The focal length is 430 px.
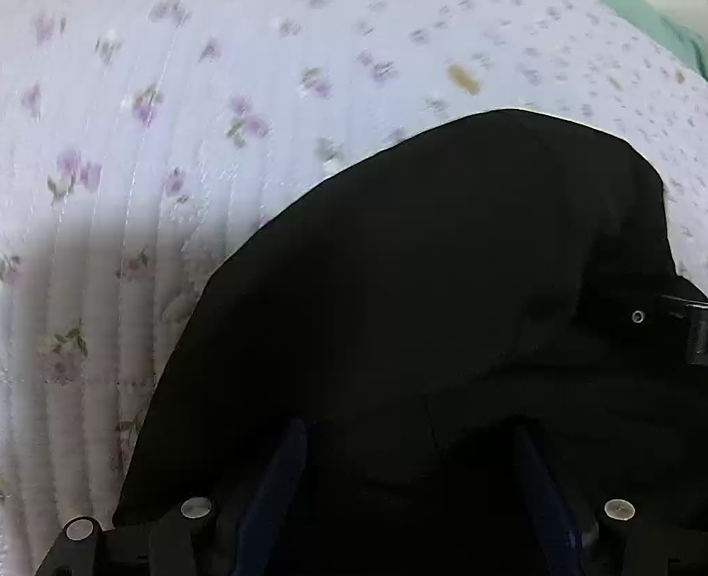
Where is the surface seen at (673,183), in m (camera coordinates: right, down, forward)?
(0.266, -0.095, 0.281)

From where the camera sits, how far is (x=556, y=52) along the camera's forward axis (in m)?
0.262

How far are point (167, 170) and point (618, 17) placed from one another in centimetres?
53.8

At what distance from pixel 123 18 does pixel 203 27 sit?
3.6 cm

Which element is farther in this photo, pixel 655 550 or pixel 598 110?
pixel 598 110

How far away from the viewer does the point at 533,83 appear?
0.748ft

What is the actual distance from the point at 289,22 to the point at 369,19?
1.79 inches

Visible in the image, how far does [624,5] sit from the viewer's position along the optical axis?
15.27 inches

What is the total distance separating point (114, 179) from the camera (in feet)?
0.373

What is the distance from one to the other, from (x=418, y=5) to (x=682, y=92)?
1.409 ft

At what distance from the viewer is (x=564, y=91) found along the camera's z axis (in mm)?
244

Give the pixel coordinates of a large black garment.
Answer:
(458, 283)

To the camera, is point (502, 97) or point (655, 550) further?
point (502, 97)

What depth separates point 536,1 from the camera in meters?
0.282

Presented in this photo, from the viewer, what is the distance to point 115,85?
122mm

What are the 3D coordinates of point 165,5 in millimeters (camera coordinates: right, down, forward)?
(-86, -121, 142)

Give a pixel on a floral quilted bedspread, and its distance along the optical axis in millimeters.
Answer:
(146,83), 128 millimeters

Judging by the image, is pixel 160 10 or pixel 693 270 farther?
pixel 693 270

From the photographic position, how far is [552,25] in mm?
279
